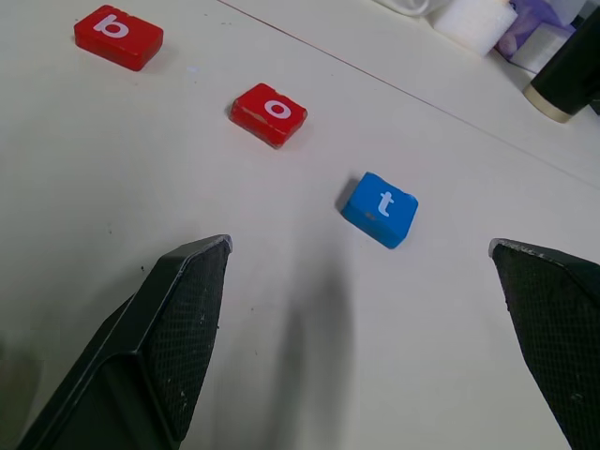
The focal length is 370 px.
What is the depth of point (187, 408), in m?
0.073
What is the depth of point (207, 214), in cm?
14.5
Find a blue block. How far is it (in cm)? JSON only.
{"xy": [378, 208], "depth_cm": 17.3}
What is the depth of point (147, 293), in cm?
6.7
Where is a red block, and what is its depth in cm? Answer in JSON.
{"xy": [117, 37], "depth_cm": 17.6}
